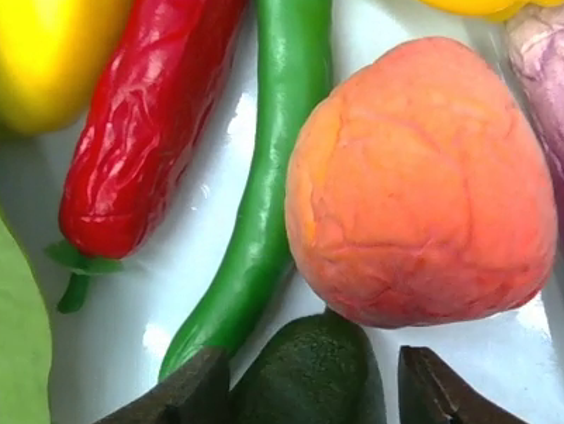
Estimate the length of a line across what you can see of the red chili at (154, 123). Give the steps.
Actual span ≈ 2.7 cm
Endpoints: (94, 98), (196, 141)
Apparent span = sqrt((196 - 94)^2 + (141 - 98)^2) = 111 px
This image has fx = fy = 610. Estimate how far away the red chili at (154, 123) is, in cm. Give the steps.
Depth = focal length * actual span / apparent span = 610 * 2.7 / 111 = 14.8 cm
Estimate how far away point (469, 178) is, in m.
0.119
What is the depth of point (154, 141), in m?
0.153
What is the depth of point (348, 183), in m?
0.123
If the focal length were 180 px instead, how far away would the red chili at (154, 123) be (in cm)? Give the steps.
Depth = focal length * actual span / apparent span = 180 * 2.7 / 111 = 4.4 cm
